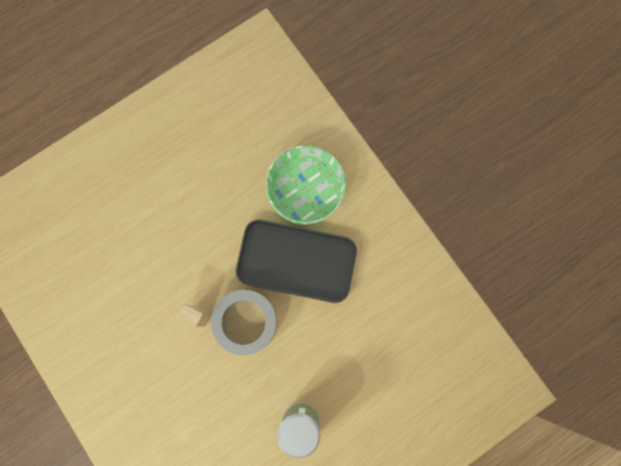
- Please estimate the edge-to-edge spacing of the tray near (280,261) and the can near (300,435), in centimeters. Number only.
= 18.1
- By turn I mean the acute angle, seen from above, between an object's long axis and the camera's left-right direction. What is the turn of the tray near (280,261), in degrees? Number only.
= 12
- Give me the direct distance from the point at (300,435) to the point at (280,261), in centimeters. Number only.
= 30.7
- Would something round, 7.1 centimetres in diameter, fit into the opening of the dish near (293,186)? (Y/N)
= Y.
